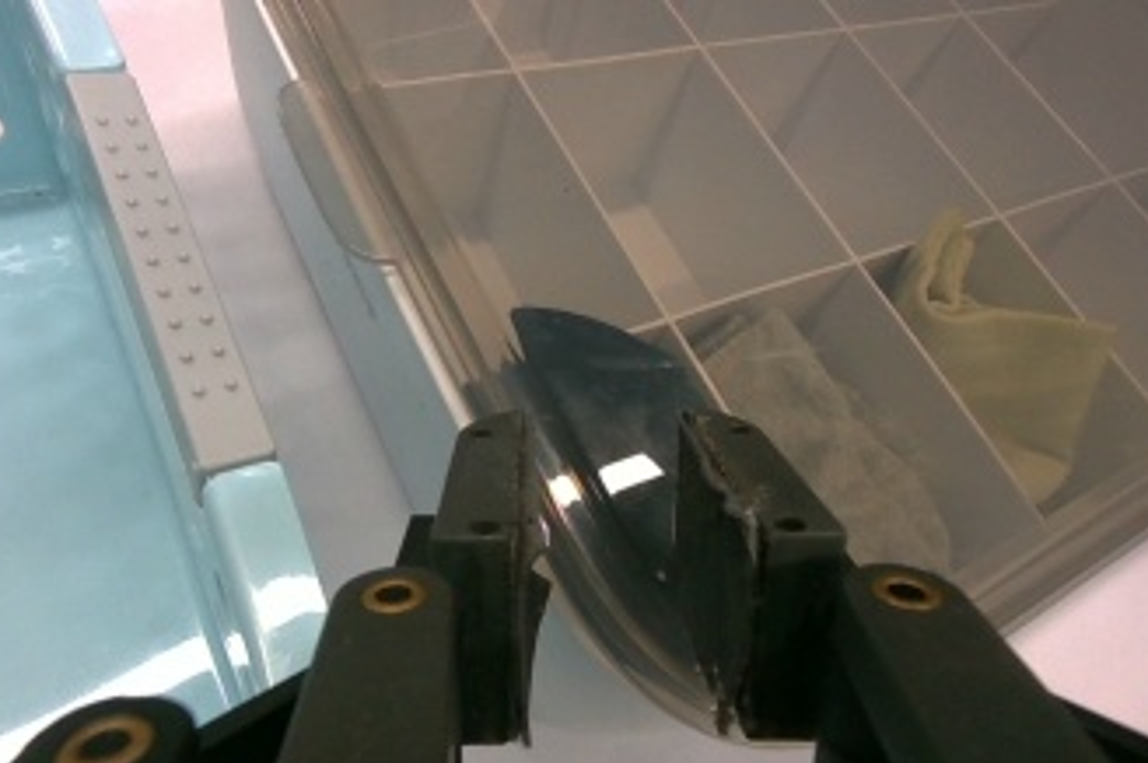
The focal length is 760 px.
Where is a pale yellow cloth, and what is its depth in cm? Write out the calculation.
Location: (1020, 358)
Edge pixels: (896, 285), (1082, 421)
Apparent size = √((1082 - 896)² + (421 - 285)²) = 230 px
Real size ≈ 6.2 cm
Distance from the camera = focal length · real size / apparent size = 760 · 6.2 / 230 = 20.5 cm
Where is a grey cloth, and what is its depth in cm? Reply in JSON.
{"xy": [782, 393], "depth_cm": 17.2}
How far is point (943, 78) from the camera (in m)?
0.254
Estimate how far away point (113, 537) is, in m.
0.172
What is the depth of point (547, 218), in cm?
19.3
